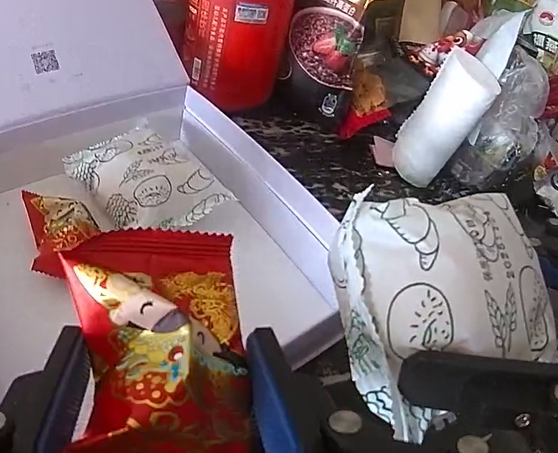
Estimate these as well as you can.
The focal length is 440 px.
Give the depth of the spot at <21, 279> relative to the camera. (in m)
0.244 meters
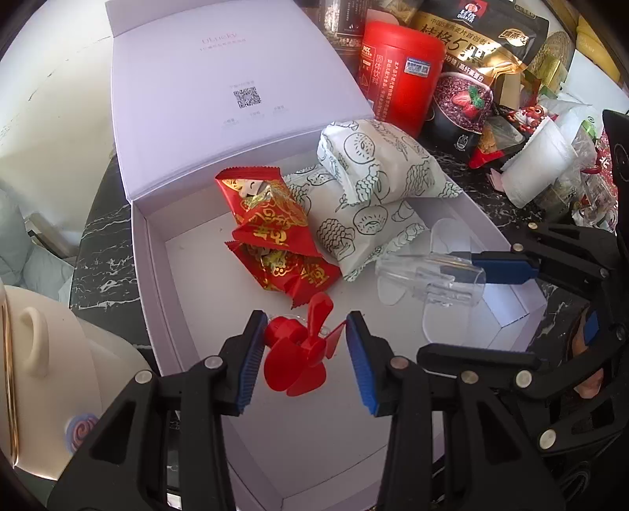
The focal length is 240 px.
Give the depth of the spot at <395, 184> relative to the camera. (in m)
0.137 meters
